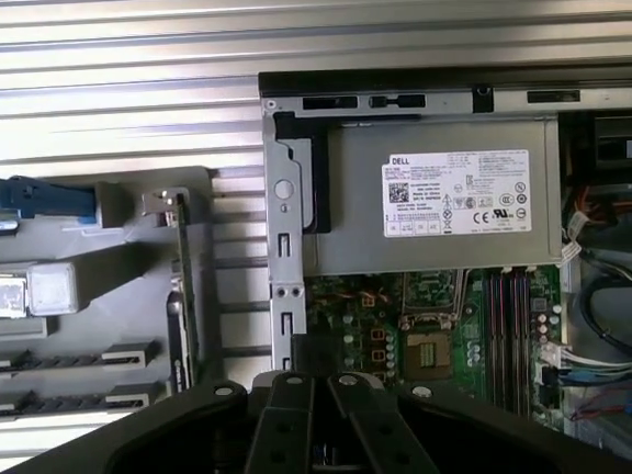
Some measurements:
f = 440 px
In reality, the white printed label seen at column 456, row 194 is 4.3 cm wide.
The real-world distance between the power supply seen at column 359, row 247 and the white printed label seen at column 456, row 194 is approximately 5.8 cm.
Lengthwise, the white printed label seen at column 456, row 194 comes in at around 7.7 cm.
